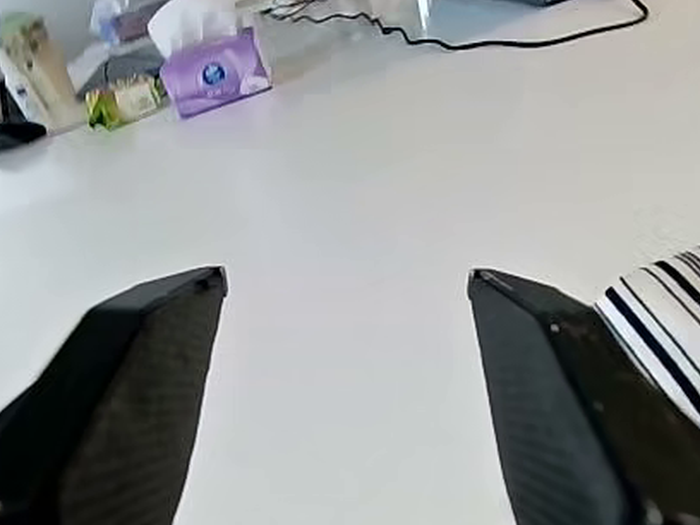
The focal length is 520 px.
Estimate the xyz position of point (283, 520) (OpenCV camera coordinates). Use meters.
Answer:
(-0.023, 0.089, 0.181)

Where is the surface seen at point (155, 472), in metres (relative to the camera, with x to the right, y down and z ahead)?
(-0.026, 0.028, 0.071)

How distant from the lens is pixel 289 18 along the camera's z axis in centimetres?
92.4

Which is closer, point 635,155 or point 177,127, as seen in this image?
point 635,155

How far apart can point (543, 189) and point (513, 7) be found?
14.10 inches

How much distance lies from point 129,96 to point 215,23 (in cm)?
15.6

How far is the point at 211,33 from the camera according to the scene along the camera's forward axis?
2.021ft

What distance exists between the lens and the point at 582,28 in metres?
0.426

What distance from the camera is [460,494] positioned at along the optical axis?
0.166 meters

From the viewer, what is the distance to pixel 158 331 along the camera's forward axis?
0.074m

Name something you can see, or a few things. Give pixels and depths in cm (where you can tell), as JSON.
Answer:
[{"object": "black cable", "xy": [531, 45]}, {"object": "white tissue", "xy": [191, 18], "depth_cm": 61.3}]

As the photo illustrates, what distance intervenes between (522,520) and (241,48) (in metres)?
0.617

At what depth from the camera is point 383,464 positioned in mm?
184

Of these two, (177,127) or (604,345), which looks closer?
(604,345)

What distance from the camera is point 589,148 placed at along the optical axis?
0.940ft

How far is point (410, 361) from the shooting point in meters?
0.216

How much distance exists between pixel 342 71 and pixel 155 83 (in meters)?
0.280

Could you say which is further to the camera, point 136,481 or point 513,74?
point 513,74
